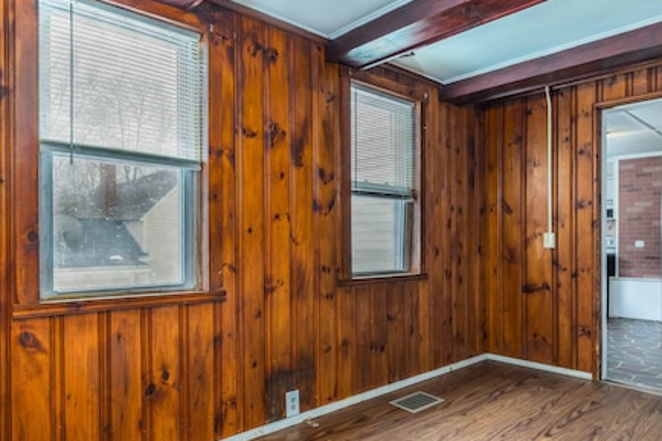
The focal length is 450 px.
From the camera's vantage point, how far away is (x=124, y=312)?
215 centimetres

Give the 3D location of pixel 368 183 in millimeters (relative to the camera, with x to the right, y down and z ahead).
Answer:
(271, -281, 3531)

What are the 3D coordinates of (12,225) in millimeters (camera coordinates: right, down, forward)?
(-1373, 20, 1830)

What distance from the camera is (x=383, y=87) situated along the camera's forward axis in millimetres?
3604

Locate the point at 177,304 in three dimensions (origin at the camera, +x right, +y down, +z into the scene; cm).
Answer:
(-82, 45, 235)

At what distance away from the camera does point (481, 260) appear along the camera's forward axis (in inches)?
183

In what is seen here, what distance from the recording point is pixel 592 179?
159 inches

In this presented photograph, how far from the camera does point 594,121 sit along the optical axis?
158 inches

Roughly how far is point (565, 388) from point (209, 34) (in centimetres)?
368

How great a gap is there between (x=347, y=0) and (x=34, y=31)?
1663 millimetres

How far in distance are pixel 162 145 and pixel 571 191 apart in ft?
11.4

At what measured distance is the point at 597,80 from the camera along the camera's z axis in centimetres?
396

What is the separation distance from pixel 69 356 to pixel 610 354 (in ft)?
16.7

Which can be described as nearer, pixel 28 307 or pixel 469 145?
pixel 28 307

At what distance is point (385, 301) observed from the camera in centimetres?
357

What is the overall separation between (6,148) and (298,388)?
2.14m

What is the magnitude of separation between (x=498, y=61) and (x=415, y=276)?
1.83m

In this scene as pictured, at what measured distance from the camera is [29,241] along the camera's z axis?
6.14ft

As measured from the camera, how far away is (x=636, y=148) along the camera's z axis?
719 cm

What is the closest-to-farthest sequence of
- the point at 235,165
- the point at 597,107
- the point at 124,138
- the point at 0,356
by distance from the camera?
1. the point at 0,356
2. the point at 124,138
3. the point at 235,165
4. the point at 597,107

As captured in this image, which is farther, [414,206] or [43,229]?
[414,206]

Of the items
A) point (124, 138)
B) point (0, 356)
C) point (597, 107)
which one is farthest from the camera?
point (597, 107)

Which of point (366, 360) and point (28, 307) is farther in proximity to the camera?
point (366, 360)
